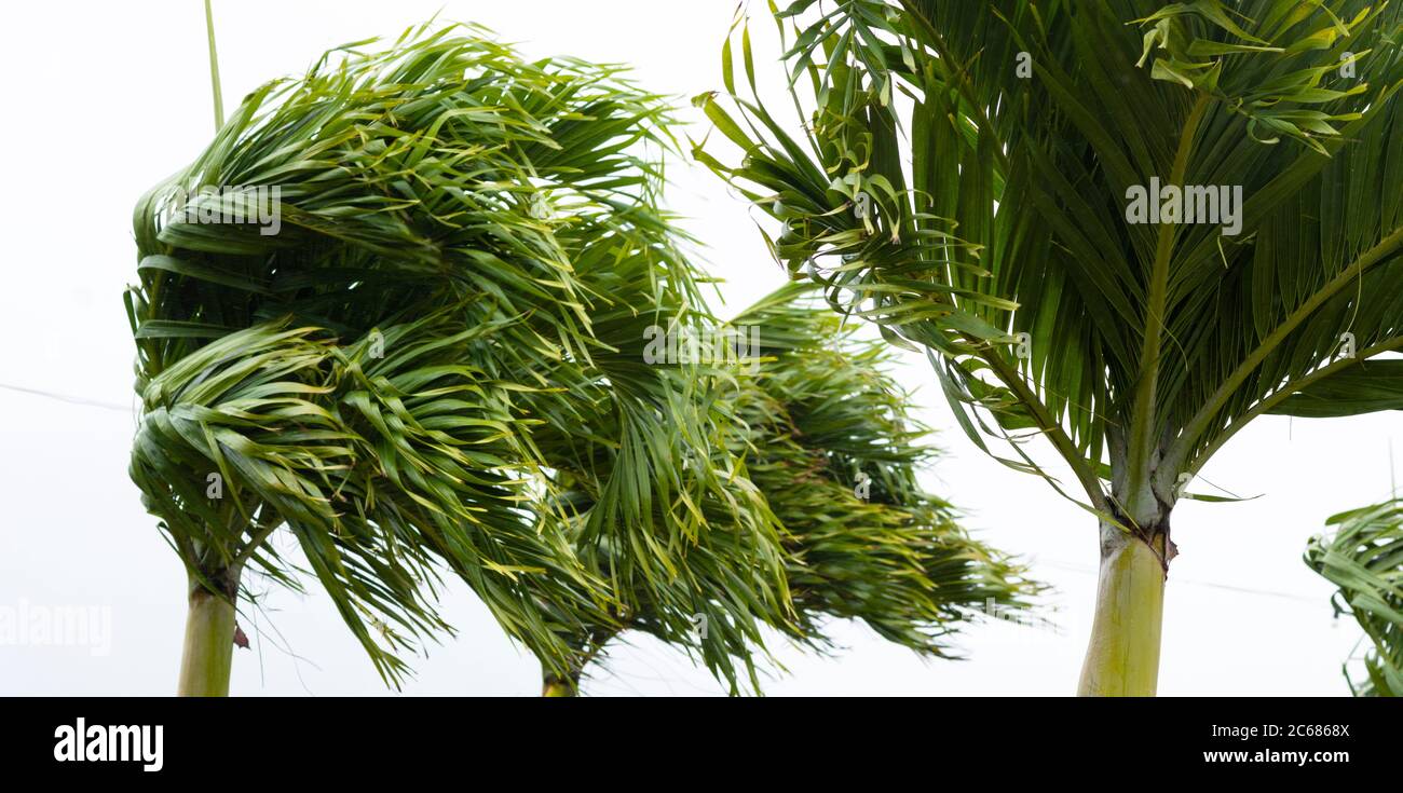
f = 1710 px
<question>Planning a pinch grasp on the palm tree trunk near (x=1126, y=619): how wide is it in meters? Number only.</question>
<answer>0.18</answer>
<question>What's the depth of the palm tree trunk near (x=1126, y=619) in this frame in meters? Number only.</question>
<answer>4.65</answer>
